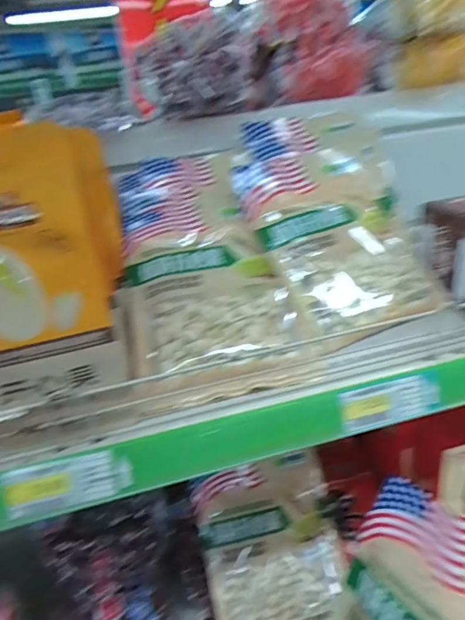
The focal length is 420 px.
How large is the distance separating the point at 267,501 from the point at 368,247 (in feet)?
1.165

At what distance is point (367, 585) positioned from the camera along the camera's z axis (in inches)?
14.40

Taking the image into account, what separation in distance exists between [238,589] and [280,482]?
137mm

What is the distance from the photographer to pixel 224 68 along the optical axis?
0.589m

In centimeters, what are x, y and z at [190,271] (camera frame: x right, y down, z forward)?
(-4.4, -4.1, 45.0)

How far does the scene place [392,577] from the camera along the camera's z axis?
0.350 metres

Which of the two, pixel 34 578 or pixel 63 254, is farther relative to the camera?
pixel 34 578

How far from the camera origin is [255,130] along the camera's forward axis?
58.6cm

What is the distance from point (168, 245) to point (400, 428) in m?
0.389

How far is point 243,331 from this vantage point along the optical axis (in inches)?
16.40

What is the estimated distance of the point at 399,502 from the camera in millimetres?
380

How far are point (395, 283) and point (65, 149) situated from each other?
347 millimetres

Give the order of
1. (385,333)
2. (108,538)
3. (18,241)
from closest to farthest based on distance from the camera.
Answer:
(18,241) < (385,333) < (108,538)

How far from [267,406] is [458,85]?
2.141 feet

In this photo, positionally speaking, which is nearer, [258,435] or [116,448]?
[116,448]

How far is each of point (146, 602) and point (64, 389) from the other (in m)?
0.364

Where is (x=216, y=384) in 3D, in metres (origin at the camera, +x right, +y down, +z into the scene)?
(-0.015, 0.067, 0.383)

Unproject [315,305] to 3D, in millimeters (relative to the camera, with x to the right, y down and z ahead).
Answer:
(86, -5, 439)

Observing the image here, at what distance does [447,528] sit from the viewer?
1.116 ft

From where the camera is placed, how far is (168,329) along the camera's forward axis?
419mm

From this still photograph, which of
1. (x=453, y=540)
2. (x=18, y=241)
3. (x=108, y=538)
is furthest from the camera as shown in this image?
(x=108, y=538)

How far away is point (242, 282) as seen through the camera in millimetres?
448

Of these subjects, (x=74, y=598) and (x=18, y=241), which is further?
(x=74, y=598)
